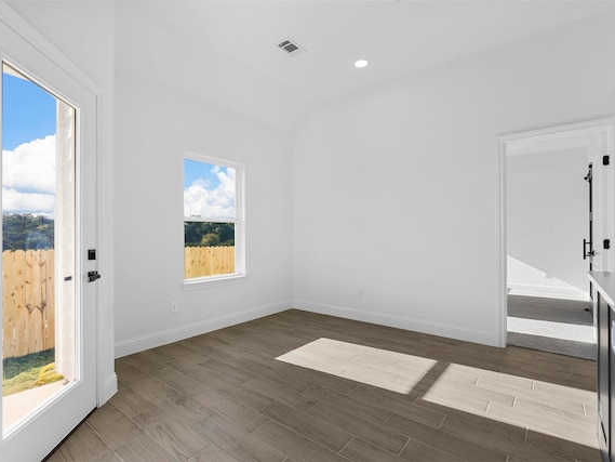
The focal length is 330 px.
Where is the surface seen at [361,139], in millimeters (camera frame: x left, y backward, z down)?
(-753, -4675, -1292)

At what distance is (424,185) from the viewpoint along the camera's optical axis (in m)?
4.17

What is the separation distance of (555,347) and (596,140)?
112 inches

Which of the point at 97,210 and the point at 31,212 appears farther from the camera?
the point at 97,210

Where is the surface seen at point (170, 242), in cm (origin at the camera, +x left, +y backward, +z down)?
(157, -371, 14)

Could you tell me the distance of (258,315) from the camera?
481cm

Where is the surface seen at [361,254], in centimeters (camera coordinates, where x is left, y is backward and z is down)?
(-76, -469, 34)

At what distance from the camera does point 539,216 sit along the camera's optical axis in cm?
685

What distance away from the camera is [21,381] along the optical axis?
5.29 ft

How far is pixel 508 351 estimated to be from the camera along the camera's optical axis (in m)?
3.52

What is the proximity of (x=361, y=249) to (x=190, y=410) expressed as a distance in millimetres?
3048

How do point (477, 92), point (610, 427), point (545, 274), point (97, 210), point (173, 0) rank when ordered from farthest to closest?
point (545, 274), point (477, 92), point (173, 0), point (97, 210), point (610, 427)

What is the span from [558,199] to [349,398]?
650 cm

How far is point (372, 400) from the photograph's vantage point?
2.47m

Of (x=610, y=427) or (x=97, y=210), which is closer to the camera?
(x=610, y=427)

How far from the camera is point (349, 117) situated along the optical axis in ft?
15.6

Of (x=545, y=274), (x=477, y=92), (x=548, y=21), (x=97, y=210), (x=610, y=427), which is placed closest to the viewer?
(x=610, y=427)

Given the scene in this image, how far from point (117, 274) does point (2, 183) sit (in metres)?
1.91

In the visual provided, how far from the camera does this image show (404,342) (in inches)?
148

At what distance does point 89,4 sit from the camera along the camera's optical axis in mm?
2158

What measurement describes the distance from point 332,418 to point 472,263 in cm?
249

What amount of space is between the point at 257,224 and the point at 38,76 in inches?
130

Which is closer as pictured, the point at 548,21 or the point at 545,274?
the point at 548,21
